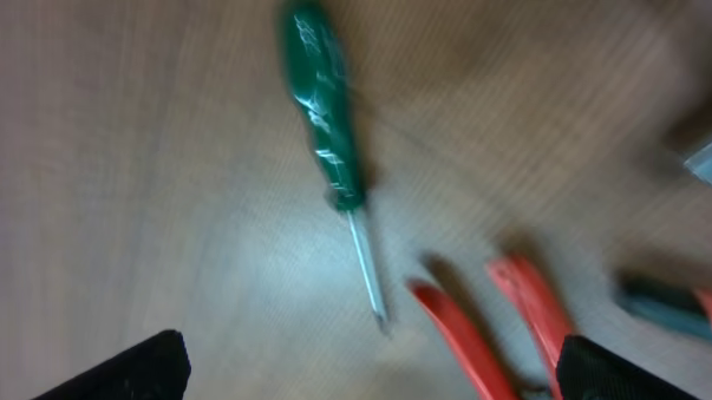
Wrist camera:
> to point at the green screwdriver @ (311,51) how must the gripper move in left right and up down
(Unit: cm) Just the number. Positive means right and up.
(-2.0, 6.7)
> Lateral offset direction of the pliers @ (513,273) relative to the TCP: left or right?
right
> From the tips of the fingers, how far forward along the approach axis is the green screwdriver @ (311,51)? (Unit: cm) Just the number.
6.0
